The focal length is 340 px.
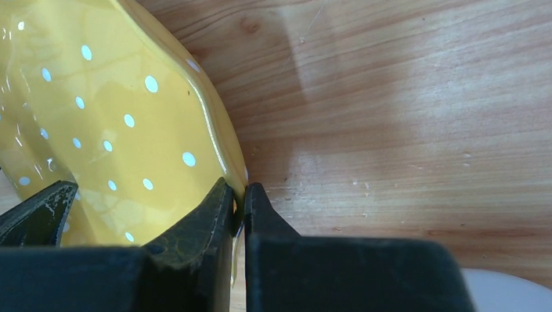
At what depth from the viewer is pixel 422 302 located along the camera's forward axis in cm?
3.2

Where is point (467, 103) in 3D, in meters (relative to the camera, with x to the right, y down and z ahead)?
(0.075, -0.021, 0.136)

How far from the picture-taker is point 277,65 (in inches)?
5.99

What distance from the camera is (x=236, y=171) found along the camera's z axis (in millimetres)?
136

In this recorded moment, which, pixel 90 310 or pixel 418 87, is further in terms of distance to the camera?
pixel 418 87

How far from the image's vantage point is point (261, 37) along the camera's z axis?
0.149m

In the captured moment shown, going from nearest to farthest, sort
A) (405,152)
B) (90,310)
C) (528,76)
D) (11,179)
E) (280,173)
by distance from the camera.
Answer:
(90,310) → (528,76) → (405,152) → (280,173) → (11,179)

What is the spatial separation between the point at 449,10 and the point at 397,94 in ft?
0.115

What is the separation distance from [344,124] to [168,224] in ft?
0.366

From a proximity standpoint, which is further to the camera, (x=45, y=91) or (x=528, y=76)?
(x=45, y=91)

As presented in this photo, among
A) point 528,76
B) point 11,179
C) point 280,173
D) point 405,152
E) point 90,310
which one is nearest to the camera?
point 90,310

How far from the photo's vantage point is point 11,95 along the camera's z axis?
19.6 centimetres

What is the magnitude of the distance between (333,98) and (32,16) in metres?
0.158

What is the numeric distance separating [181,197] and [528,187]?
15.6 centimetres

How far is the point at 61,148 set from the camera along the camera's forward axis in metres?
0.201

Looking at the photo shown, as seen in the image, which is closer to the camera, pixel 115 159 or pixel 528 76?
pixel 528 76

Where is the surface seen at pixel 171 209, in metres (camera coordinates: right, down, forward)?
(-0.058, 0.029, 0.182)

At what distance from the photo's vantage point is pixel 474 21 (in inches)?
4.86

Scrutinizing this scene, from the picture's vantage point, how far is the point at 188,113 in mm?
147

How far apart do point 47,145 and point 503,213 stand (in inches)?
9.96

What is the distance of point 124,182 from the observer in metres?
0.189

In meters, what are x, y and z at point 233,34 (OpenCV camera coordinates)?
(-0.020, -0.056, 0.152)

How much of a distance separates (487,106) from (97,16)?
16.9cm
